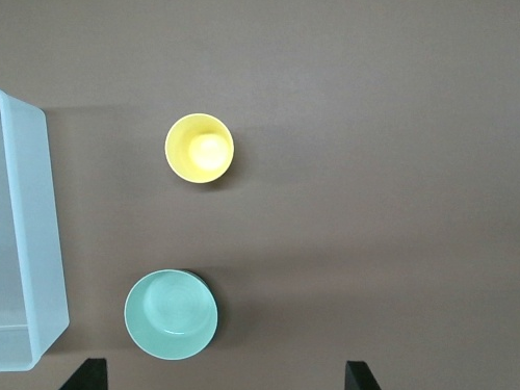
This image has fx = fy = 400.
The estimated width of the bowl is 12.5 centimeters.
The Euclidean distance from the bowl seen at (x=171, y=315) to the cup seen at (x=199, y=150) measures 23.4 centimeters.
